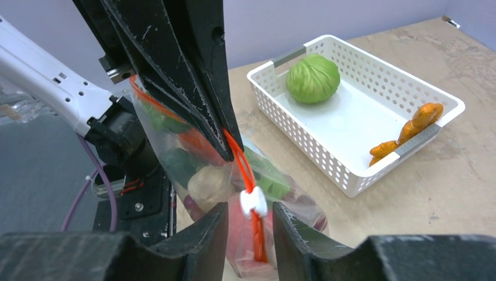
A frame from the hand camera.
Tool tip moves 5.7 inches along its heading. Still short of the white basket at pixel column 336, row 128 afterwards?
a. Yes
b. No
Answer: a
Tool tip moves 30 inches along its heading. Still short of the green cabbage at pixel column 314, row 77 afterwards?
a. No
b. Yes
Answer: a
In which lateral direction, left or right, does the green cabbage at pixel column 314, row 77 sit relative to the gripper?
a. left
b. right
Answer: b
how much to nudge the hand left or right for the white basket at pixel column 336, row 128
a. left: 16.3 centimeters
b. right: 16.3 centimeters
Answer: b
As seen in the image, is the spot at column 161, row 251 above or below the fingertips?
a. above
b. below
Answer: b
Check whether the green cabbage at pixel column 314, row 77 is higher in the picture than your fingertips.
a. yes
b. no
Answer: a
